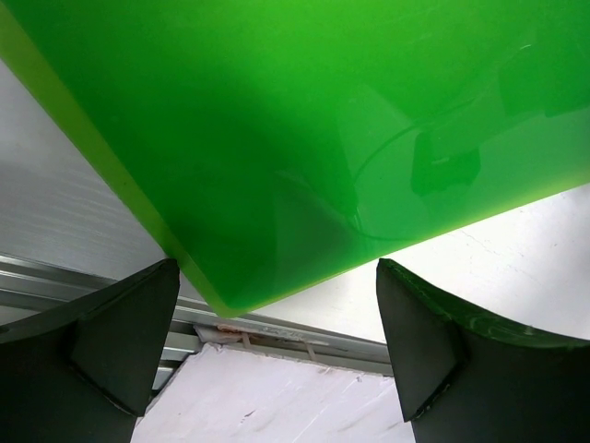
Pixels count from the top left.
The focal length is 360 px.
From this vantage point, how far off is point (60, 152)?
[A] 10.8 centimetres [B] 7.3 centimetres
A

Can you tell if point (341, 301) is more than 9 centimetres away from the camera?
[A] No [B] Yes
B

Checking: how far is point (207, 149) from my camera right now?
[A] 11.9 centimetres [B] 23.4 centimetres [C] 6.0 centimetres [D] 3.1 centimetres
A

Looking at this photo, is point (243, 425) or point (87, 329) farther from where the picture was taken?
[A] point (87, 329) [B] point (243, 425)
B

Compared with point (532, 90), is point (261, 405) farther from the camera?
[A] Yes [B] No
A

